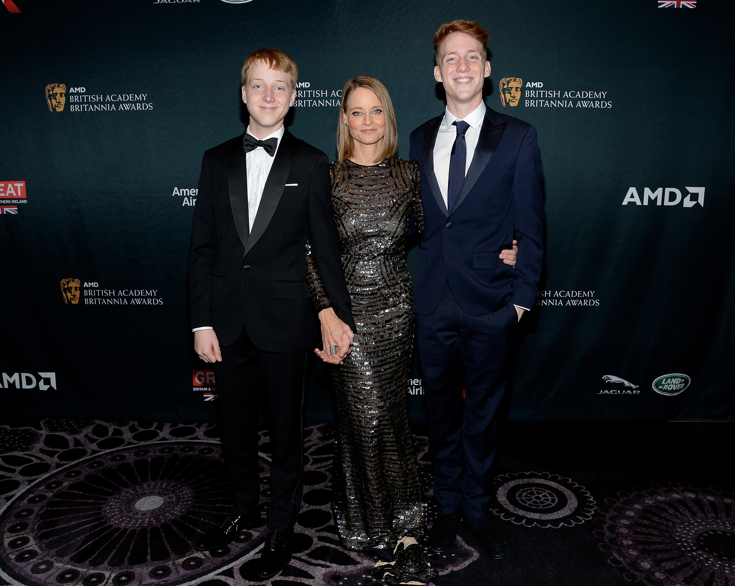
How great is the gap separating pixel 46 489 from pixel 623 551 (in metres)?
2.89

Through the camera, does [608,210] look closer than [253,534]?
No

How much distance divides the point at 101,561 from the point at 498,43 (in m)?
3.48

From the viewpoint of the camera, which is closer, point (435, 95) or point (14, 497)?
point (14, 497)

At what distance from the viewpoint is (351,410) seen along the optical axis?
7.24 ft

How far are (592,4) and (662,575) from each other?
10.2ft

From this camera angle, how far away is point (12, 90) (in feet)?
11.5

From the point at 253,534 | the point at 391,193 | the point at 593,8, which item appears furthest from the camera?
the point at 593,8

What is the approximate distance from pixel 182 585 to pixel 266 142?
5.95ft

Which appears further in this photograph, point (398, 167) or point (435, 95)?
point (435, 95)

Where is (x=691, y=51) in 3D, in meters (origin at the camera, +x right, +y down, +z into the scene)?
(1.99, -1.49, 3.34)

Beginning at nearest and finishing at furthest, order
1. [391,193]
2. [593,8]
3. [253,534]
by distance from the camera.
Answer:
[391,193], [253,534], [593,8]

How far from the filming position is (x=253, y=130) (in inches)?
84.6

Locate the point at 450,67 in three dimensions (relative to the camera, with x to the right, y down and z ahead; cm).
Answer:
(33, -88, 212)

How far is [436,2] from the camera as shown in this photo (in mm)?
3301

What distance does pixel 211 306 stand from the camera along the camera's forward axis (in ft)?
7.23

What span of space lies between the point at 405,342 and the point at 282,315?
515mm

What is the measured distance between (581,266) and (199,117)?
8.69ft

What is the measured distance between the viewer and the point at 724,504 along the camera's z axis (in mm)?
2738

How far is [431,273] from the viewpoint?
87.7 inches

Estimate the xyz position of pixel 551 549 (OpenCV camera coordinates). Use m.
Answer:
(0.82, 1.14, 2.42)

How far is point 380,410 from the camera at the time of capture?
7.19ft

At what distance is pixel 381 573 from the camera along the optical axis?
2248 millimetres
